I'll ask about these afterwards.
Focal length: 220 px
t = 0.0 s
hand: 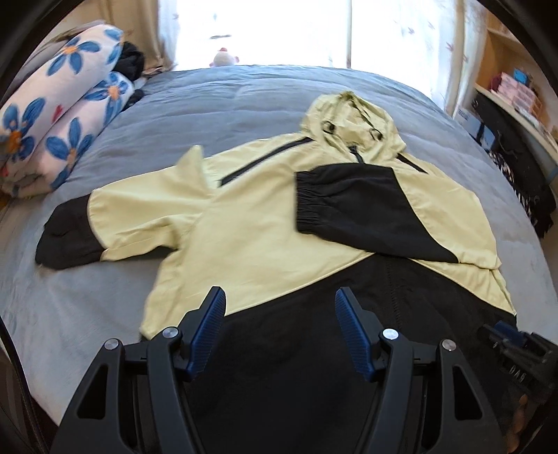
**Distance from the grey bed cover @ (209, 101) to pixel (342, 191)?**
52.2 centimeters

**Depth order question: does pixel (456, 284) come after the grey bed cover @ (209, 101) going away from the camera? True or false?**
False

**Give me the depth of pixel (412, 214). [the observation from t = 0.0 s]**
30.2 centimeters

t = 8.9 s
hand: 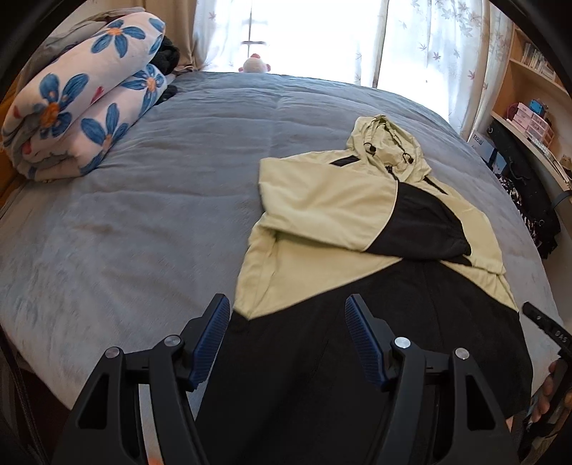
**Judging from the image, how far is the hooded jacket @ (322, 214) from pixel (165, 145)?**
44.7 centimeters

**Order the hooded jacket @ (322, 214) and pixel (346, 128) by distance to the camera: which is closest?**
The hooded jacket @ (322, 214)

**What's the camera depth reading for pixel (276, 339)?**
22.4 centimeters

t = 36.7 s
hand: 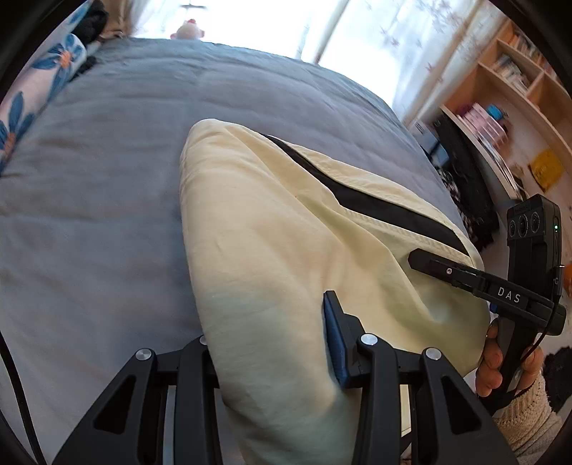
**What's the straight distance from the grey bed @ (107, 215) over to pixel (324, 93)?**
82.8 centimeters

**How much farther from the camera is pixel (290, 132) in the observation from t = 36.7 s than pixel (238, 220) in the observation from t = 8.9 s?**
13.8 centimeters

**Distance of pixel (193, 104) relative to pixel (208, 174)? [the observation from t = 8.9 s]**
45.7 centimeters

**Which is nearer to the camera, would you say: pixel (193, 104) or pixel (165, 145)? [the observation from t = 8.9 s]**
Pixel (165, 145)

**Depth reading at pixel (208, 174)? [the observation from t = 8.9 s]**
41.4 centimeters

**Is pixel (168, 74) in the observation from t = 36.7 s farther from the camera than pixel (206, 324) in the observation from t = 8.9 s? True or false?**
True

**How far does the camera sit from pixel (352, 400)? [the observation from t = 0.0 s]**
15.1 centimeters

